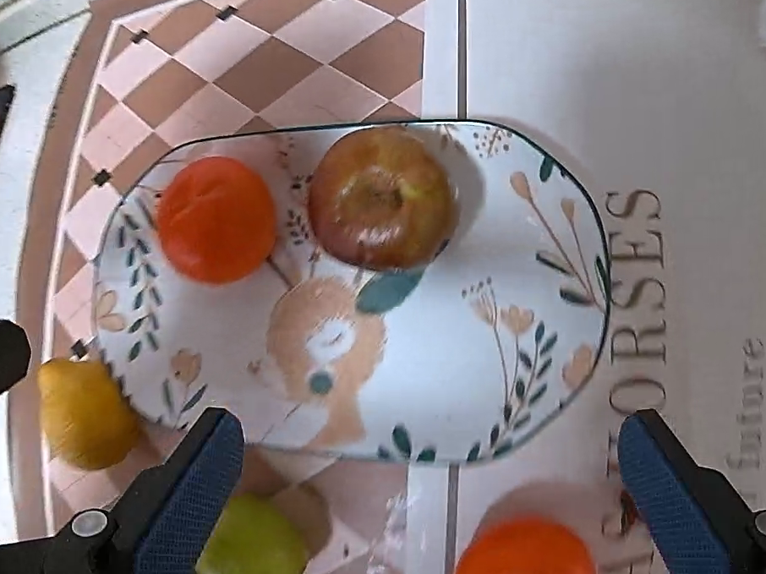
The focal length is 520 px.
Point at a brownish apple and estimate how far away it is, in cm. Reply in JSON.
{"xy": [382, 199], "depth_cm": 20.3}
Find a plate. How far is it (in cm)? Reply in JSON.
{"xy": [453, 360], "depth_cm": 24.1}
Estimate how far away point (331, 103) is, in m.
0.288
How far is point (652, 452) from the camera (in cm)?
9.1
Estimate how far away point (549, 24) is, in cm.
27.5
